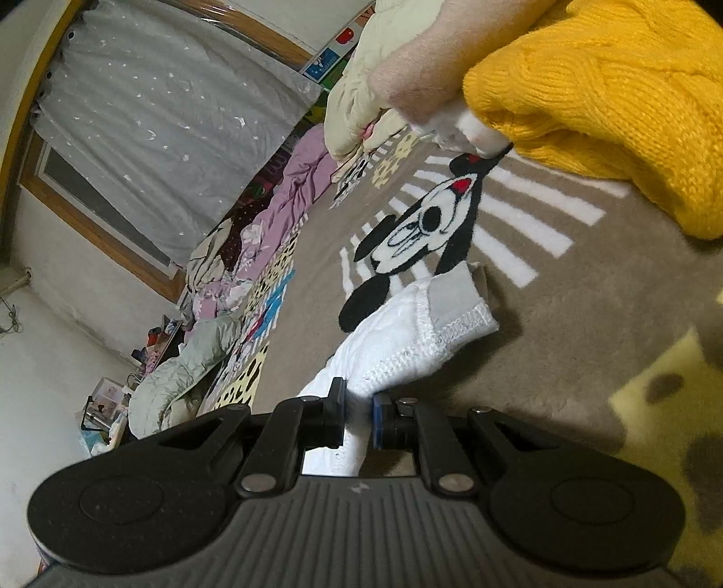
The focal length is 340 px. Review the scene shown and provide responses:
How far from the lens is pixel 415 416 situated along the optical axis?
91 mm

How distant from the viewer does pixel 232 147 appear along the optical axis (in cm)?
132.5

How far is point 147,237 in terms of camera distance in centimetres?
150.3

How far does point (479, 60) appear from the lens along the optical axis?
0.16 metres

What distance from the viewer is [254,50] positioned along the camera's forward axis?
1.12 m

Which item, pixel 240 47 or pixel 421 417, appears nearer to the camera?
pixel 421 417

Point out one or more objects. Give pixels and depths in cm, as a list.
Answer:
- yellow knit (609,99): 6.7 cm
- white garment (406,334): 12.5 cm

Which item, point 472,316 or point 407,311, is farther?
point 407,311

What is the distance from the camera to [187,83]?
1.14 metres

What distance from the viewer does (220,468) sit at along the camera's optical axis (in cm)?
6.3

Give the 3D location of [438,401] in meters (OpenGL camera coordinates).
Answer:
(0.037, -0.045, -0.149)

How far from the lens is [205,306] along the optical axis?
4.260 ft

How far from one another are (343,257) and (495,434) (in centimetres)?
35.7

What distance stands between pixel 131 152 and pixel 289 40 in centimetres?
93.0

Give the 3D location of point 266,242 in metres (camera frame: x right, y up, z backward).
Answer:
(-0.320, 0.224, -1.145)

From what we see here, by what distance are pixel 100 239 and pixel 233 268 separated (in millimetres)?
1102

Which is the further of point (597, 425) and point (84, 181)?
point (84, 181)

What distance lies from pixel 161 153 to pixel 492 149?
1.62 metres
